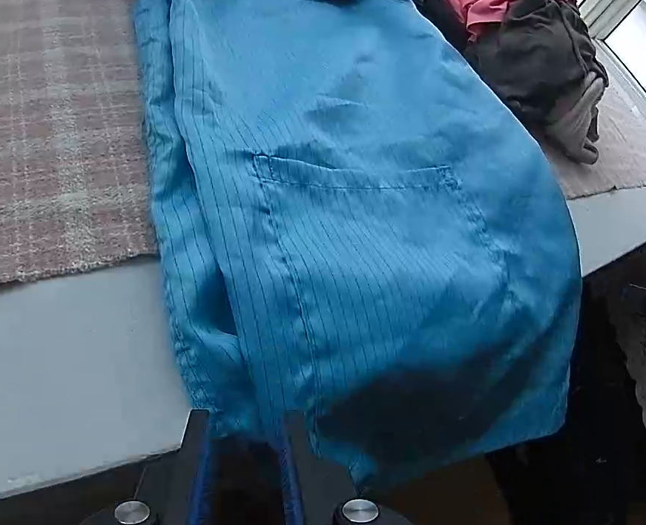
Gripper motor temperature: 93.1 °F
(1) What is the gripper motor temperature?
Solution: The gripper motor temperature is 93.1 °F.
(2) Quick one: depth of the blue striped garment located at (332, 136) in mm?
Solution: 239mm
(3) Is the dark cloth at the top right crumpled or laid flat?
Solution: The dark cloth is crumpled.
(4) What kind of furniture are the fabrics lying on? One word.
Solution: Table
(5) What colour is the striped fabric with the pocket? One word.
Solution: Blue
